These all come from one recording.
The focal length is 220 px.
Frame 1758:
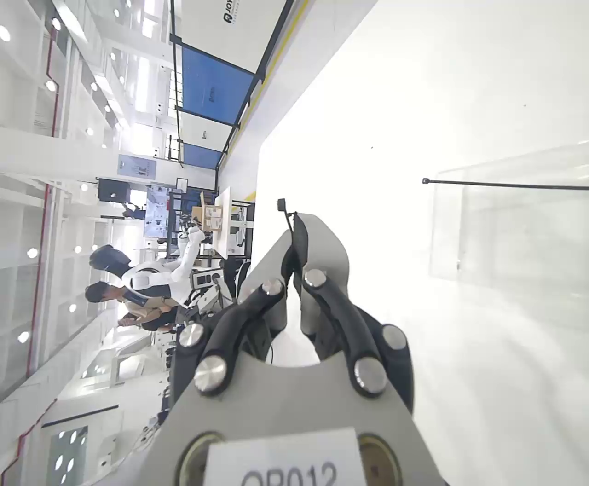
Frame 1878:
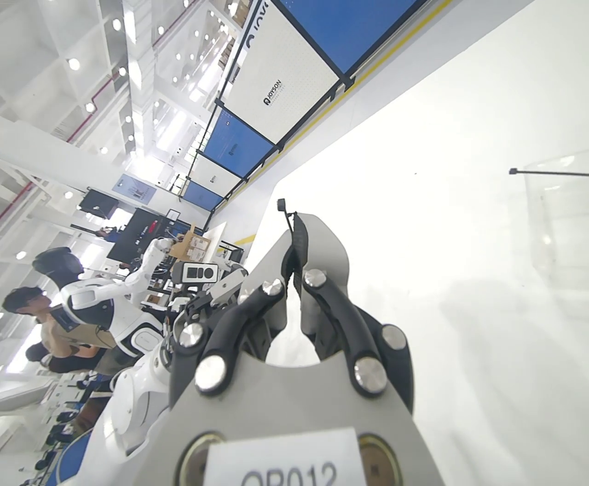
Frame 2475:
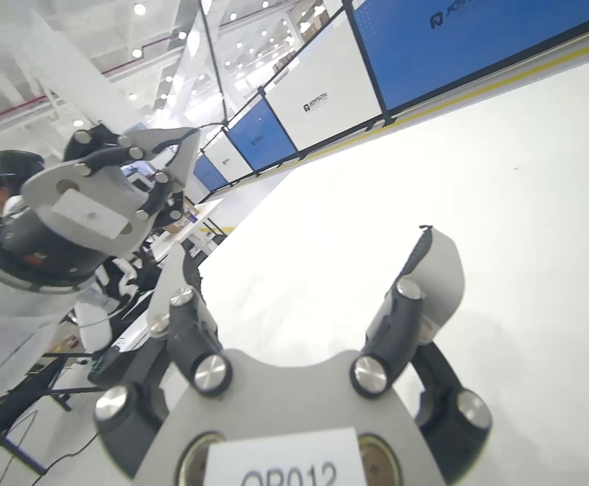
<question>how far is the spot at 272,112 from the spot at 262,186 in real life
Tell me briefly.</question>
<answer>About 1.04 m apart.</answer>
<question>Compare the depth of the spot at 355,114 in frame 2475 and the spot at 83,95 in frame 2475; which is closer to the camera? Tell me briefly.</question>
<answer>The spot at 355,114 in frame 2475.</answer>
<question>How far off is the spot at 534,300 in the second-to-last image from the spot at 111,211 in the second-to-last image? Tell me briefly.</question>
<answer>Just about 5.59 m.</answer>
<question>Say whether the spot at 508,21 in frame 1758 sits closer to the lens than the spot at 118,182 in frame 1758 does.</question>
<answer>yes</answer>
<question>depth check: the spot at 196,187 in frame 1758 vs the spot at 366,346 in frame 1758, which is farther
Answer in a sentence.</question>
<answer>The farther one is the spot at 196,187 in frame 1758.</answer>
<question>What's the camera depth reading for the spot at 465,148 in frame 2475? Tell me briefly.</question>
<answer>Looks like 0.29 m.</answer>
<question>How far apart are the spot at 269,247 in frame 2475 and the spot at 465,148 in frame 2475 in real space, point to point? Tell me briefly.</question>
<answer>Looks like 0.34 m.</answer>
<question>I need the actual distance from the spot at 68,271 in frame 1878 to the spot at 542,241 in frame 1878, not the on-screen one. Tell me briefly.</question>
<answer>Straight line: 2.11 m.</answer>
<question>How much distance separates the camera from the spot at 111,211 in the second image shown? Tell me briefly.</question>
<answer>Approximately 4.09 m.</answer>
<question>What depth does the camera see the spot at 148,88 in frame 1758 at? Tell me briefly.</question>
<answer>4.43 m or so.</answer>
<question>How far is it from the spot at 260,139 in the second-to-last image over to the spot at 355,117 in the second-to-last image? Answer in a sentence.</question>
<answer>My estimate is 1.77 m.</answer>
